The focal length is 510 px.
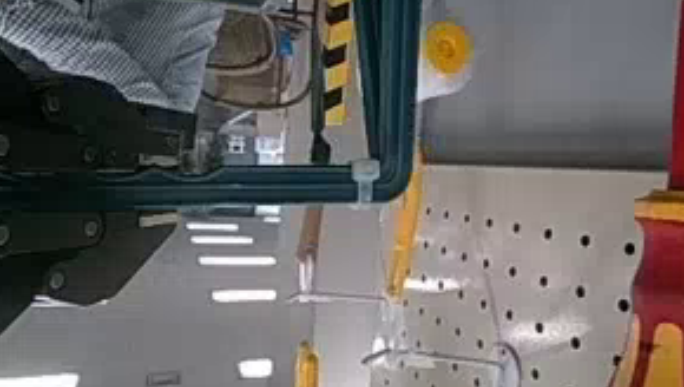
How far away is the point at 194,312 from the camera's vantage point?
349.6 centimetres

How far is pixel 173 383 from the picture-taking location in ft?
10.79

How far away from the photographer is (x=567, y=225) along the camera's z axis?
28.7 centimetres

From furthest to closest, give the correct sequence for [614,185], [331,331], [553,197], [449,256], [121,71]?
[331,331] → [121,71] → [449,256] → [553,197] → [614,185]

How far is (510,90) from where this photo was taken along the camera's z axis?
0.39m

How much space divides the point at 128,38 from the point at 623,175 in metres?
1.09

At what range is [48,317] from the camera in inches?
128.67

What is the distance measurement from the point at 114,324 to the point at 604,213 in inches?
140.03

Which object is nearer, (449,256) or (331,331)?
(449,256)

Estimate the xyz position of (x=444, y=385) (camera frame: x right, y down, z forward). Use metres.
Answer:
(0.082, 0.153, 0.400)

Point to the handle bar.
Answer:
(385, 50)

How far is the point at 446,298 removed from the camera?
40.3 cm

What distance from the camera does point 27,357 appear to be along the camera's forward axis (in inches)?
124.41

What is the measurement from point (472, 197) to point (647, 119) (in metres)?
0.13

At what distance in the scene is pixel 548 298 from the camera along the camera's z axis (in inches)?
11.73

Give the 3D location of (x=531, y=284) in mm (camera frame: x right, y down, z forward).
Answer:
(119, 57, 312)

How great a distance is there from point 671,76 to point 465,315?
0.21m
